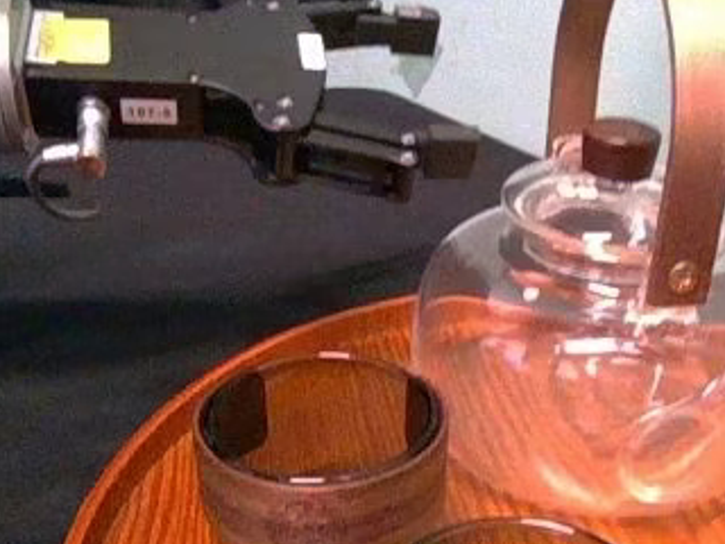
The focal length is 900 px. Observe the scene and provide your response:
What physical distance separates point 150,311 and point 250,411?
0.19 metres

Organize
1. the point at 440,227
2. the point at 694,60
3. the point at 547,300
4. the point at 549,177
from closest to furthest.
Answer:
the point at 694,60 < the point at 547,300 < the point at 549,177 < the point at 440,227

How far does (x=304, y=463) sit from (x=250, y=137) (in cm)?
11.5

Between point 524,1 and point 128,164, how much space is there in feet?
1.03

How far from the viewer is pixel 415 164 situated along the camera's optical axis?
12.29 inches

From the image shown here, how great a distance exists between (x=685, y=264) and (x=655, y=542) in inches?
3.87

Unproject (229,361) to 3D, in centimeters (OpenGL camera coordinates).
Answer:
(-5.4, -3.8, -37.9)

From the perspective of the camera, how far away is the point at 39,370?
1.363 feet

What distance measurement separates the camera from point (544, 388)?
0.919 feet

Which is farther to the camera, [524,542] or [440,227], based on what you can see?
[440,227]

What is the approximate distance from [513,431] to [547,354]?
0.03 m

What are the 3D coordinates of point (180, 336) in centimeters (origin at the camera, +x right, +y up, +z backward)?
(-8.5, -3.1, -43.9)

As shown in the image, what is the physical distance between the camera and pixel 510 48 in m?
0.70

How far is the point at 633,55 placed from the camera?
58.5 cm

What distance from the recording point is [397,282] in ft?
1.59

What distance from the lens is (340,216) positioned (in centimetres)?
57.3

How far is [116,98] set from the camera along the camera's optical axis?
325 mm

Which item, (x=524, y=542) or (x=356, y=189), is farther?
(x=356, y=189)

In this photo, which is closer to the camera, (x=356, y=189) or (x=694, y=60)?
(x=694, y=60)

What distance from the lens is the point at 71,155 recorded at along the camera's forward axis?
0.31 meters

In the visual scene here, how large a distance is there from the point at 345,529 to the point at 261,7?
0.692 ft

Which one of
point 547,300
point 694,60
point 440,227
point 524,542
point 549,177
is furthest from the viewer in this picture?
point 440,227

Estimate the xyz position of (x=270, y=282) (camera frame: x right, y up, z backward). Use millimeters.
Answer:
(-47, -6, -489)
